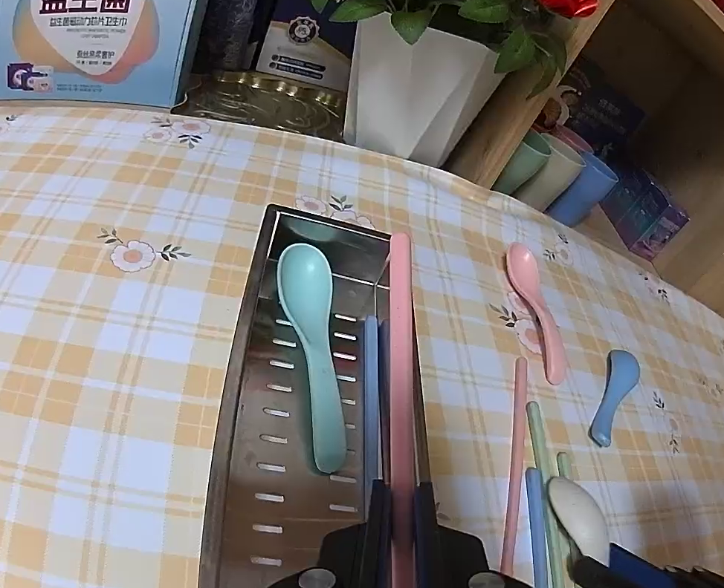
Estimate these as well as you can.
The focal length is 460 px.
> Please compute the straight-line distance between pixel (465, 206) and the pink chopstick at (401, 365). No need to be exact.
348 millimetres
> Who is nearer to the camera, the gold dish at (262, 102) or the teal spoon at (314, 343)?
the teal spoon
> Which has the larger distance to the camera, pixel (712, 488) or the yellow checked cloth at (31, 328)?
pixel (712, 488)
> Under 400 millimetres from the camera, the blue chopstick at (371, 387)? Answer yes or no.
yes
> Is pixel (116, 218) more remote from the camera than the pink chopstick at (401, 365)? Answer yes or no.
yes
